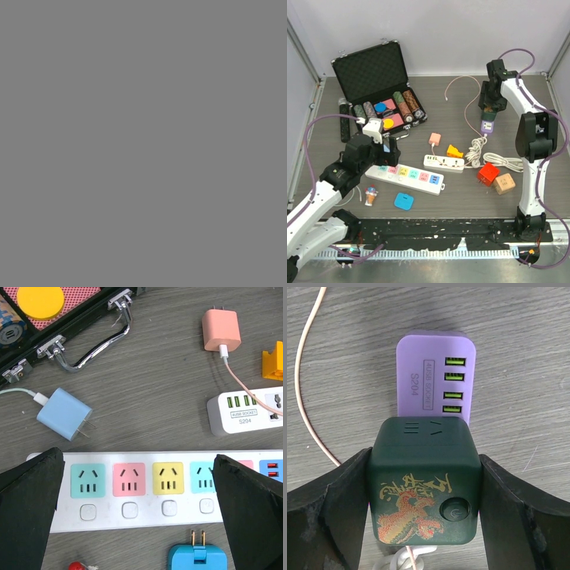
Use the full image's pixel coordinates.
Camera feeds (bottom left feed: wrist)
Input: Camera view: the light blue charger at <63, 413> left or right of the gripper?
Output: Left.
Input: How far do I need to slide sideways to line up with the small white strip at <274, 408>?
Output: Right by 0.161 m.
Input: Are my fingertips within 0.1 m of the pink charger at <220, 329>? (Y/N)
Output: N.
